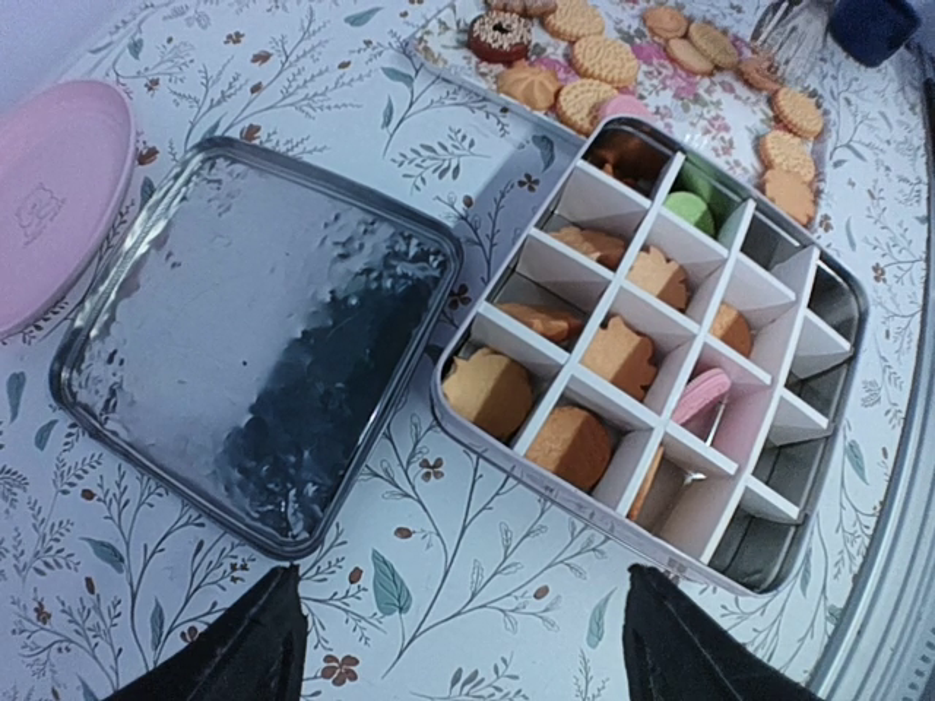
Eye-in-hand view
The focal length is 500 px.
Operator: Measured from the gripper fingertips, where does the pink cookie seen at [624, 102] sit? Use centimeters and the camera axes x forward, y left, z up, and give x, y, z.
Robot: (17.5, -9.8, 19.9)
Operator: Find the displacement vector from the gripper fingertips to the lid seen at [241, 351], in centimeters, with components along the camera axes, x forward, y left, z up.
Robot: (14.0, 11.1, 4.8)
